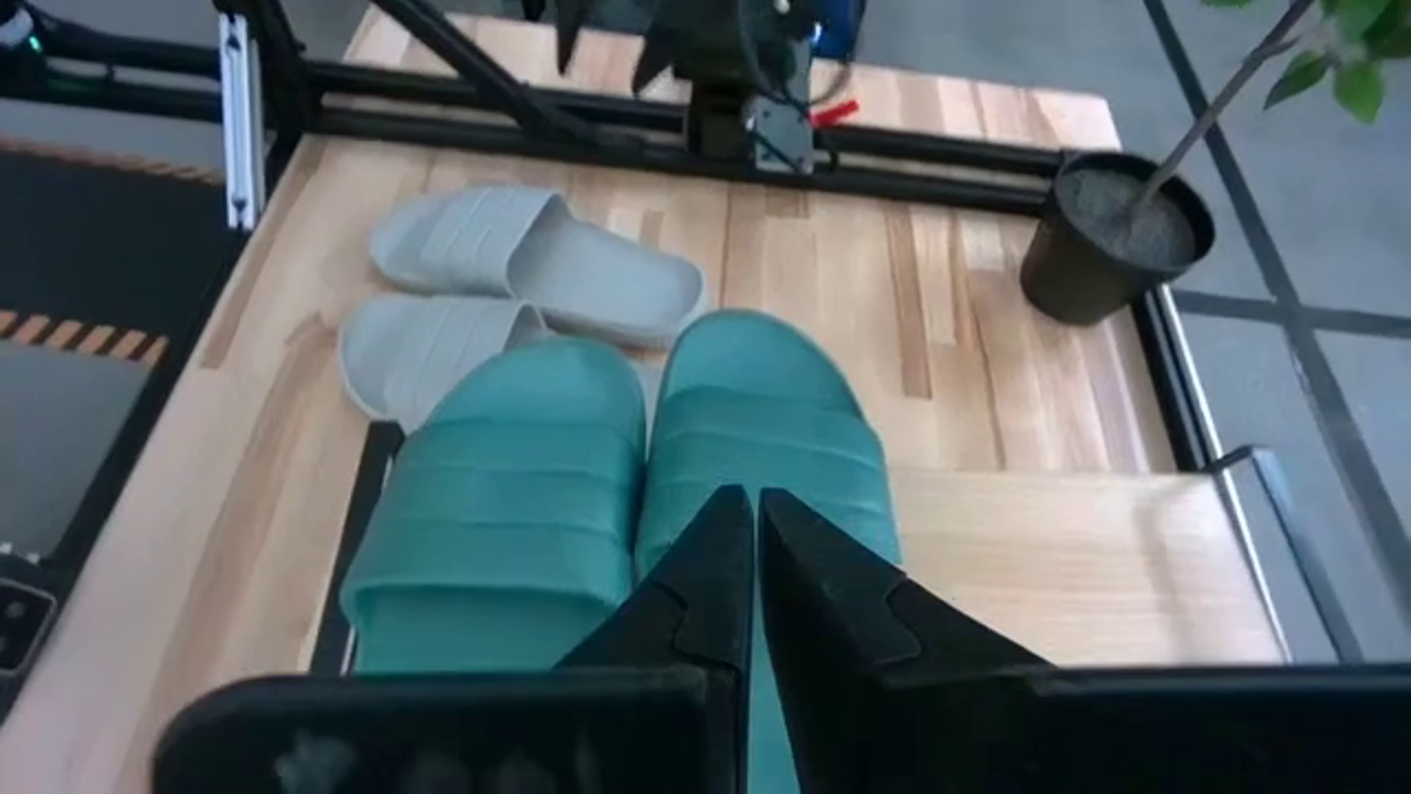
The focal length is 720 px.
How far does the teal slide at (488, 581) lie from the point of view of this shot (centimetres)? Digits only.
25
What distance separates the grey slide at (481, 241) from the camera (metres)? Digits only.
0.50
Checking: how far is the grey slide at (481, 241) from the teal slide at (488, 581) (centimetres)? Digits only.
32
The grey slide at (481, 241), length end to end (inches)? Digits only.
10
